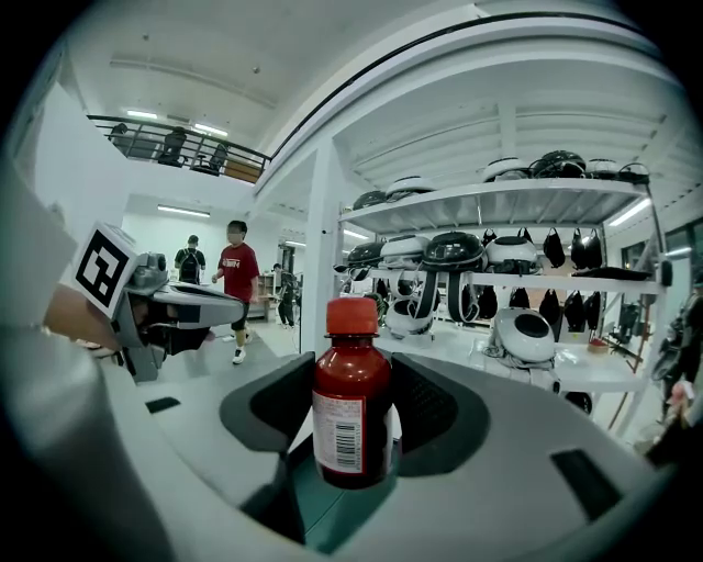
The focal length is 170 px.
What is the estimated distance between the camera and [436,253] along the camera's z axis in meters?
0.73

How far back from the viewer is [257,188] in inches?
111.02

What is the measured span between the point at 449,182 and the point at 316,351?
2800 millimetres

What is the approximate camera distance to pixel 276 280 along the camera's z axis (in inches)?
186.88

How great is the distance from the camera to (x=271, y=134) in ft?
11.52

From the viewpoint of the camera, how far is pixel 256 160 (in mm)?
3135

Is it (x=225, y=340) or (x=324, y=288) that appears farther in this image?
(x=225, y=340)

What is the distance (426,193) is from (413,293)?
54.2 cm

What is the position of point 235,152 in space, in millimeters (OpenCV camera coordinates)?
(-2834, -2971, 2980)

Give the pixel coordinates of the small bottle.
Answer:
[352, 412]

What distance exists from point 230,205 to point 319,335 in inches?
136.52

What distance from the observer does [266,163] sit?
3245mm

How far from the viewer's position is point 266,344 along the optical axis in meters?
2.38

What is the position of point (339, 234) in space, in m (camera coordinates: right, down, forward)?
(-0.107, -0.335, 1.349)

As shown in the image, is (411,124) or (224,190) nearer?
(411,124)

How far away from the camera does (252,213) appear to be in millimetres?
3633

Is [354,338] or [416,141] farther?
[416,141]

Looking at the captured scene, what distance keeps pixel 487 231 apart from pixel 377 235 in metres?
1.03
